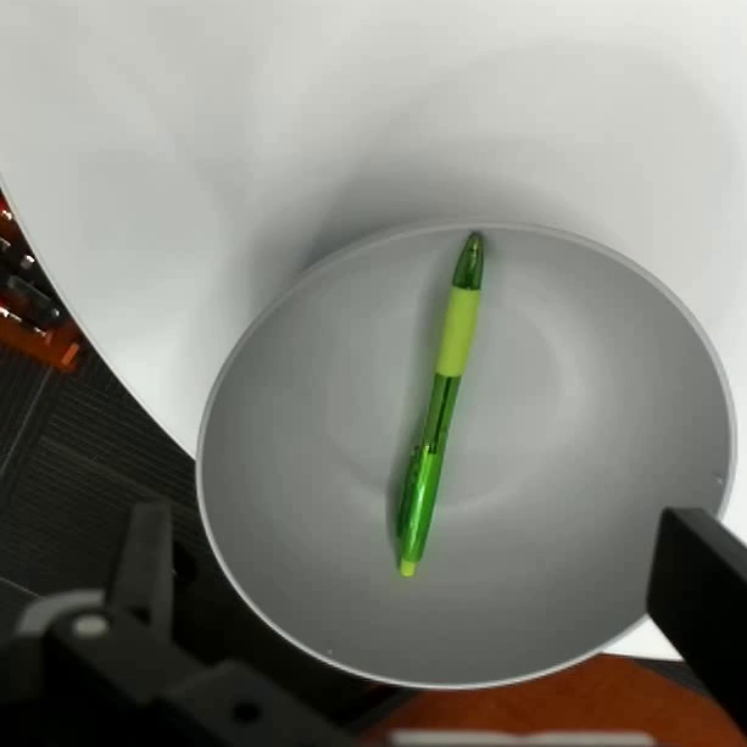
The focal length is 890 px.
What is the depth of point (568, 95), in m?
0.30
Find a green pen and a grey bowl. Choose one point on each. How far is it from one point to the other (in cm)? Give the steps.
Green pen: at (414, 509), depth ~ 33.7 cm
Grey bowl: at (594, 406), depth ~ 33.5 cm
Difference in the image plane ~ 7.7 cm
Depth difference = 33.7 - 33.5 = 0.2 cm
Total distance = sqrt(difference in the image plane**2 + depth difference**2) = sqrt(7.7**2 + 0.2**2) = 7.7 cm
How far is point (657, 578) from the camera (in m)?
0.16
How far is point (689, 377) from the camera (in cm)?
29.9
